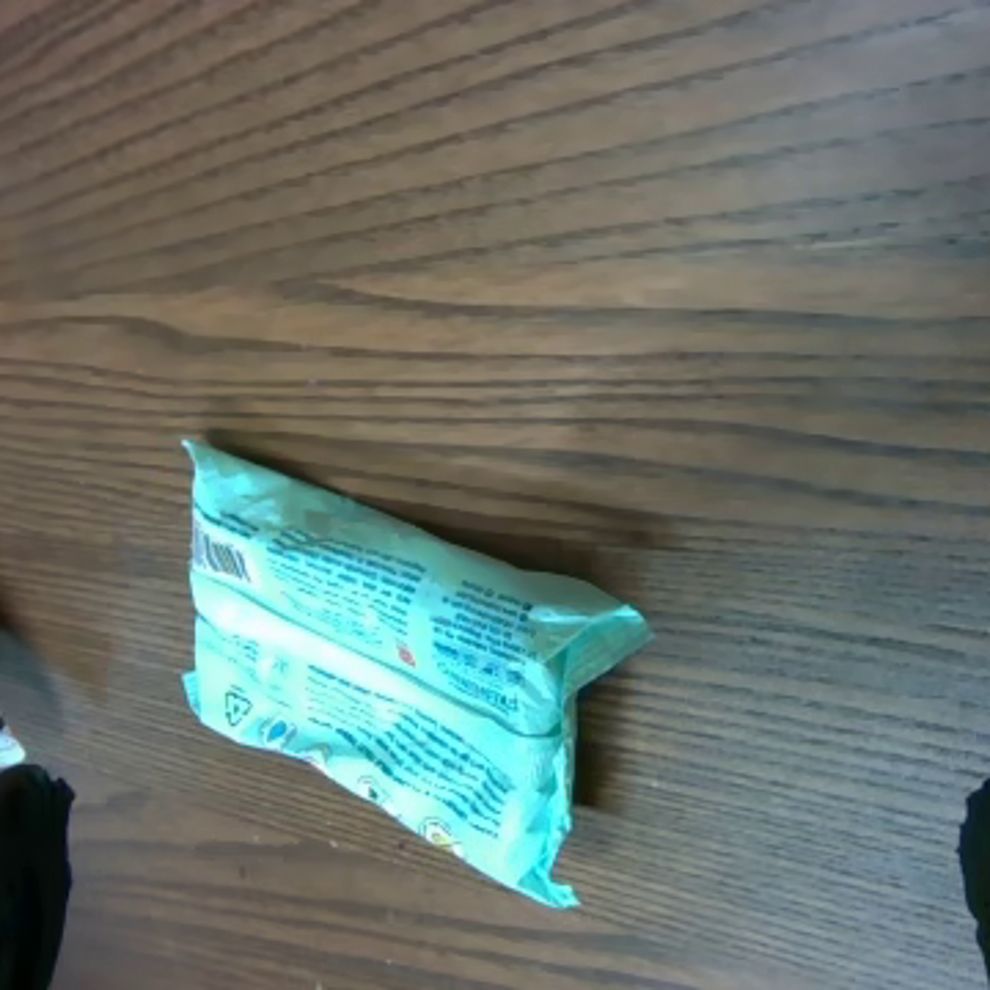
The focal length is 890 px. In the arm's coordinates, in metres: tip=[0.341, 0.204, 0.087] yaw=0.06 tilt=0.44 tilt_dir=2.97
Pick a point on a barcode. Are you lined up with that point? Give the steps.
Barcode: pixel (229, 559)
Where the gripper would land: (743, 527)
Offset right in the image ≈ -0.116 m
Offset up in the image ≈ -0.020 m
Image right, in the arm's axes = (cos(yaw), sin(yaw)) = (cos(0.06), sin(0.06)) = (0.998, 0.060)
Image up, in the arm's axes = (-sin(yaw), cos(yaw)) = (-0.060, 0.998)
Move = offset right · image right + offset up · image up = -0.116 · (0.998, 0.060) + (-0.020) · (-0.060, 0.998) = (-0.115, -0.027) m
Goal = tip + move = (0.341, 0.204) + (-0.115, -0.027) = (0.226, 0.177) m
Length of the move = √((-0.115)² + (-0.027)²) = 0.118 m
Lined up (within 0.02 m)? 0.118 ≥ 0.02, so no
